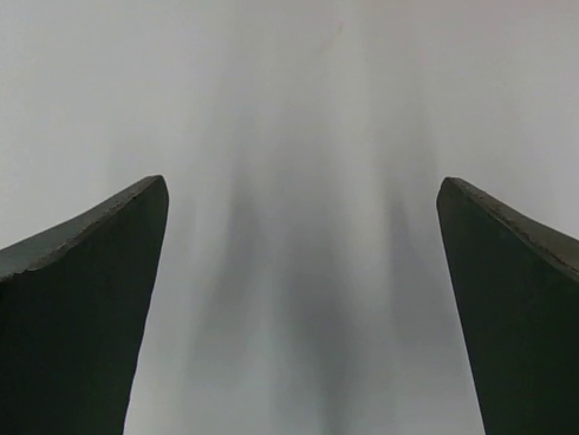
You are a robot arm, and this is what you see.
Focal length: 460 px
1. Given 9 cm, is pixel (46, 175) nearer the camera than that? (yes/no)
no
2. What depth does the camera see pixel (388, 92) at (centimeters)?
20.7
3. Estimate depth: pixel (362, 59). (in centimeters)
21.0
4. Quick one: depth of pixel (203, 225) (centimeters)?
19.7
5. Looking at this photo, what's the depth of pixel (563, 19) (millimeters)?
211
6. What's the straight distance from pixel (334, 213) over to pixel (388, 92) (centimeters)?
6.0
